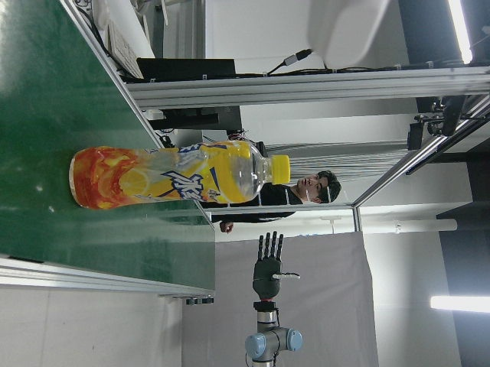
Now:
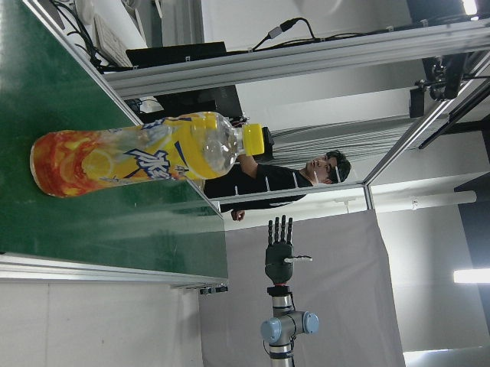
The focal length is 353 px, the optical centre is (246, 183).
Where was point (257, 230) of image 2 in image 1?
[246, 244]
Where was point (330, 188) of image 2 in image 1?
[319, 207]
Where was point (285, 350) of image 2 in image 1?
[267, 366]
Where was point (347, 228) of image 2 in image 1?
[335, 249]
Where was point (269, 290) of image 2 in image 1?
[255, 304]
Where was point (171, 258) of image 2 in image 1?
[170, 269]
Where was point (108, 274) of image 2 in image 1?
[120, 284]
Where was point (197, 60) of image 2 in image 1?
[214, 79]
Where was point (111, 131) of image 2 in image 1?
[148, 151]
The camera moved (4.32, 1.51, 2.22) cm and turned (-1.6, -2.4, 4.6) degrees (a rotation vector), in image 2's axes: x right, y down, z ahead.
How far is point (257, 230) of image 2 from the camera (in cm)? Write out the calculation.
Same point in image 1: (246, 244)
Lens distortion: small
Corrected for the turn = (246, 244) rotated by (1.6, 2.4, -4.6) degrees = (265, 233)
Shift in x = 265 - 257 = 8 px, too small to triangulate
Depth by eye ≈ 182.7 cm
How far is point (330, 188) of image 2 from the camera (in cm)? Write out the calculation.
Same point in image 1: (319, 207)
Lens distortion: small
Corrected for the turn = (319, 207) rotated by (1.6, 2.4, -4.6) degrees = (336, 191)
Shift in x = 336 - 330 = 6 px, too small to triangulate
Depth by eye ≈ 183.6 cm
